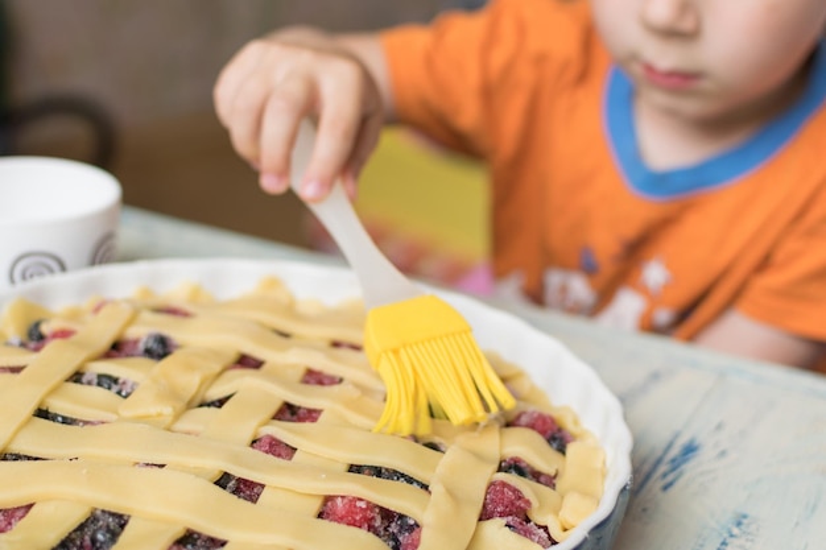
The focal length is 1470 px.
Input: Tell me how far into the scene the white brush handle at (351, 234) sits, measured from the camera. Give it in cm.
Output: The depth is 54 cm.
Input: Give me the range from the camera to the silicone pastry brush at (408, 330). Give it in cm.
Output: 50 cm from the camera.
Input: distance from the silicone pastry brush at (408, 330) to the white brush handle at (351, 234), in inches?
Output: ~2 in
